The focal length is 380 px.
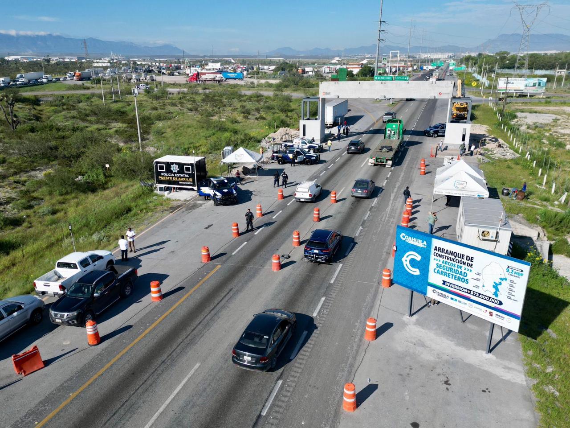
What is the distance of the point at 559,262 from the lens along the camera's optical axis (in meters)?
21.5

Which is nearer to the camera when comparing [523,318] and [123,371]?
[123,371]

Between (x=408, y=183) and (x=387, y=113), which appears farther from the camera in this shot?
(x=387, y=113)

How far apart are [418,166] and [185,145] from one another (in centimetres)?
3204

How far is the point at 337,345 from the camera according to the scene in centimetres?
1439

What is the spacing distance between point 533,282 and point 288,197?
18380mm

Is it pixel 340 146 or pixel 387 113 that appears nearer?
pixel 340 146

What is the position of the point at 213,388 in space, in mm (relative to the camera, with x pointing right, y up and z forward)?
(-2296, -5636, 12398)

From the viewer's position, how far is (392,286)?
731 inches

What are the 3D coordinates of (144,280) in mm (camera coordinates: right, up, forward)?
(-7264, -3453, 19891)

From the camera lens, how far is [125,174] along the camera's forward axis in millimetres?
39156

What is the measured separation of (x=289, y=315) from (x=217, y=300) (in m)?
4.52

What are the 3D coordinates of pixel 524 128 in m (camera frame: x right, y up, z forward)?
(37.20, 13.25, 59.59)

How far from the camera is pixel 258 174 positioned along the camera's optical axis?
39.0 meters

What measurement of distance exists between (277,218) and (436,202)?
1244 centimetres

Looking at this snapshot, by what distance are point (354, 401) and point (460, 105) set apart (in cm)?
5843

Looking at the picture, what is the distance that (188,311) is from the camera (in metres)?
16.8

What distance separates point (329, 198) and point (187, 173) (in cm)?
1235

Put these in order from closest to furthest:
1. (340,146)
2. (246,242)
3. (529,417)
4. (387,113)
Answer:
(529,417) → (246,242) → (340,146) → (387,113)

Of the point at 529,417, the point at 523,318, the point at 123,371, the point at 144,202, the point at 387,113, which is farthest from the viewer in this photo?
the point at 387,113

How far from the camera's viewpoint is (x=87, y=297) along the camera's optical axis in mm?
16250

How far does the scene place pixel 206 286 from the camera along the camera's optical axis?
746 inches

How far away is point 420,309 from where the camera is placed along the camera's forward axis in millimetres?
16734
